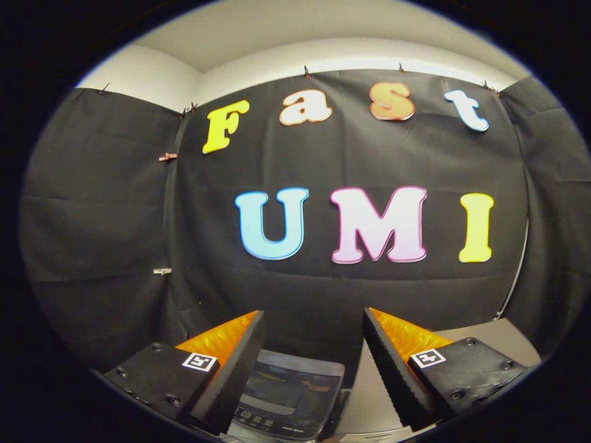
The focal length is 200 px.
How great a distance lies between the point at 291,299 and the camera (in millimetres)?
775

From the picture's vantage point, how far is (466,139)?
52.9 cm

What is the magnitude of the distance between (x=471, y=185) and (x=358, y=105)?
0.597m

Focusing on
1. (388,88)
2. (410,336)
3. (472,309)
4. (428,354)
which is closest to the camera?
(428,354)

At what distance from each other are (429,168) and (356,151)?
0.291m

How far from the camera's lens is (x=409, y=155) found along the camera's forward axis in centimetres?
63.5

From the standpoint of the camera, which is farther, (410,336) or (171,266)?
(171,266)

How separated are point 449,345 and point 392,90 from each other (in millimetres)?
1006

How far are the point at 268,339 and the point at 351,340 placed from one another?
1.302ft

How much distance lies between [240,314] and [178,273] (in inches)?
17.24

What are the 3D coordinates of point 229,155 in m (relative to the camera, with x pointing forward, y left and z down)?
(0.903, 0.325, -0.370)

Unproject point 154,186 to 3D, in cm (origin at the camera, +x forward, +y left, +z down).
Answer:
(91.7, 80.1, -23.5)

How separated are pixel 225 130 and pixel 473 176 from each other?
118.3 centimetres

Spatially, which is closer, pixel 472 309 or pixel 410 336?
pixel 410 336

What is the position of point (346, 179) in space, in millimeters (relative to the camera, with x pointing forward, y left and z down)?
(721, -189, -180)

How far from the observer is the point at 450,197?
1.888 feet

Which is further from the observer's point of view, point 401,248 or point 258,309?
point 258,309

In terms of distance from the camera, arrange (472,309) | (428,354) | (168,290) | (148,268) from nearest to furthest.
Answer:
(428,354) < (472,309) < (148,268) < (168,290)

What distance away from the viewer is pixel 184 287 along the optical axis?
958 millimetres

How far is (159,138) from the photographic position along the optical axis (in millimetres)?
926

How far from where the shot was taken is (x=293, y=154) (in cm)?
79.5

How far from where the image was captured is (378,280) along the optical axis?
666 millimetres

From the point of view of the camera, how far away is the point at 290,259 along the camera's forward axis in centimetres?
78.4
